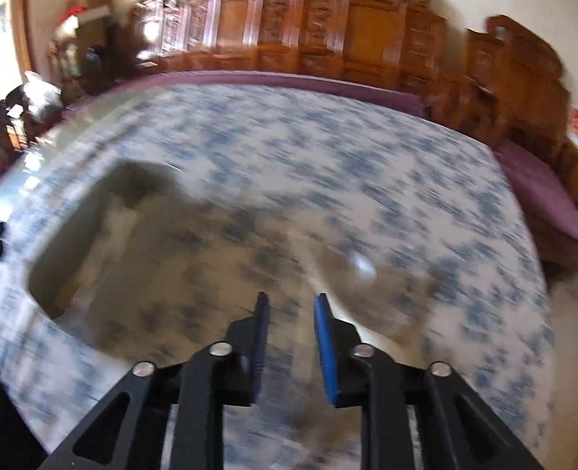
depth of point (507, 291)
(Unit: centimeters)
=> Somewhere near 22.3 centimeters.
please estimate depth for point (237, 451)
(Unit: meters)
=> Roughly 0.137 meters.
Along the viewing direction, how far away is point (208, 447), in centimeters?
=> Roughly 4.0 centimeters.
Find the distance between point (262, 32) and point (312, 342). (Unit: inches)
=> roughly 55.1 inches
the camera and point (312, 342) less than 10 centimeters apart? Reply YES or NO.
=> NO
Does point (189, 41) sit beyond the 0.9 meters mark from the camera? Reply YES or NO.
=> YES
